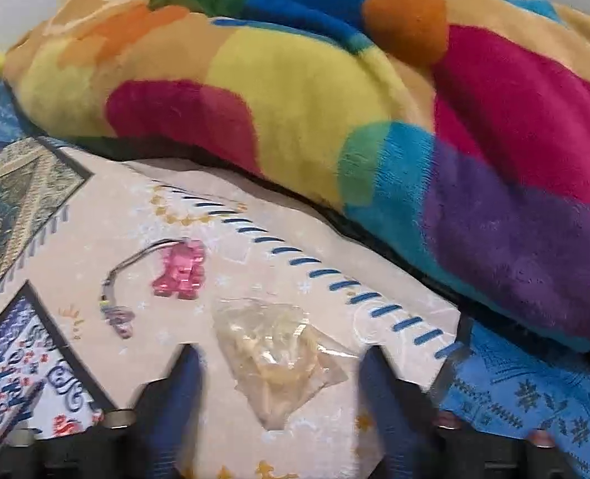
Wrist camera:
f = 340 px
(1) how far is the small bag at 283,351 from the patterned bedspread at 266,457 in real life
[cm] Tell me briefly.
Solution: About 4.0 centimeters apart.
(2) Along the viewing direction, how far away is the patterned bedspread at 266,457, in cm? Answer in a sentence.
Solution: The camera is 10.3 centimeters from the patterned bedspread at 266,457.
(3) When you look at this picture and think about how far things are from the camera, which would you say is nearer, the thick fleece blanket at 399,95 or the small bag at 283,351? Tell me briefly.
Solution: The small bag, it seems.
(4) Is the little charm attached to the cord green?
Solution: No, the charm on the cord is pink.
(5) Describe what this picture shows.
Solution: A crumpled clear plastic wrapper and a small pink charm on a cord lie on a patterned cloth, with a colourful fuzzy blanket behind them and two dark gripper fingers in front.
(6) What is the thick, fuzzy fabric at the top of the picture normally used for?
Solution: Keeping someone warm
